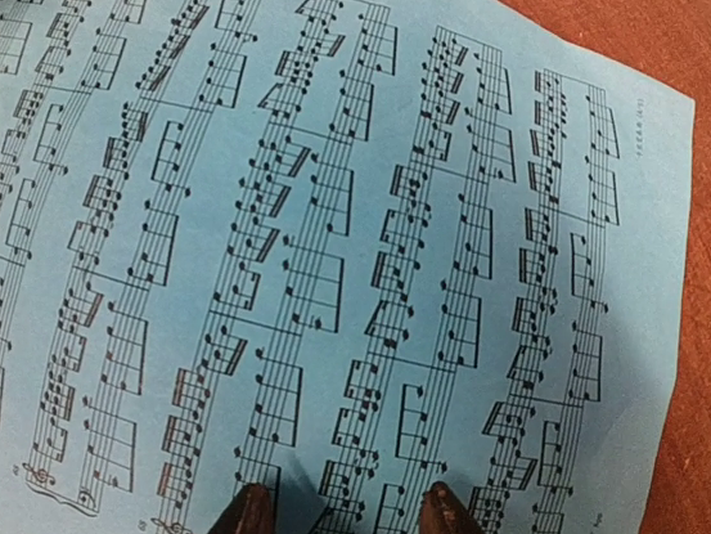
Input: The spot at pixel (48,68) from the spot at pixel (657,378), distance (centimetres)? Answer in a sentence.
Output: The 3D distance between the spot at pixel (48,68) and the spot at pixel (657,378) comes to 21.7 centimetres.
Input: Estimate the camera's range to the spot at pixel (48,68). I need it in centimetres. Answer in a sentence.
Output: The z-distance from the camera to the spot at pixel (48,68) is 10.3 centimetres.
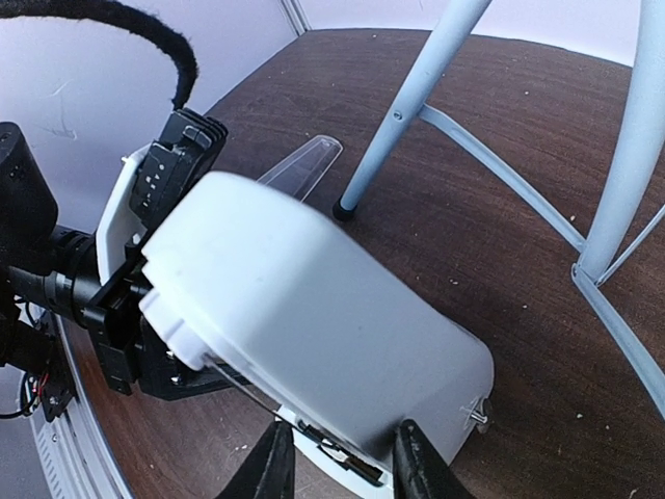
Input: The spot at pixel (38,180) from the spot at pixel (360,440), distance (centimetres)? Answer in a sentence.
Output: The 3D distance between the spot at pixel (38,180) and the spot at pixel (360,440) comes to 19.2 centimetres.
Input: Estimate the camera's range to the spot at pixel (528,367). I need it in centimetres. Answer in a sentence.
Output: The z-distance from the camera to the spot at pixel (528,367) is 19.6 centimetres.
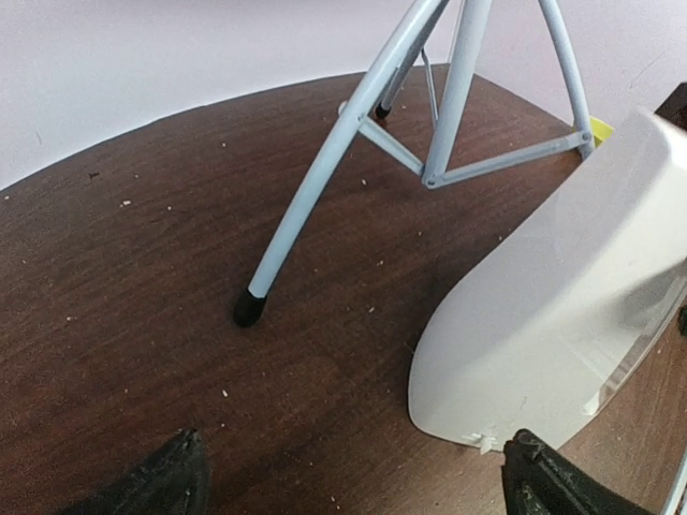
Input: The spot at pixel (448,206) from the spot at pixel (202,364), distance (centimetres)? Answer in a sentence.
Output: The 3D distance between the spot at pixel (448,206) and the spot at pixel (202,364) comes to 27.4 centimetres.
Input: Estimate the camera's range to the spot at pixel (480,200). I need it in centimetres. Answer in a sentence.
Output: The z-distance from the camera to the spot at pixel (480,200) is 37.7 centimetres.
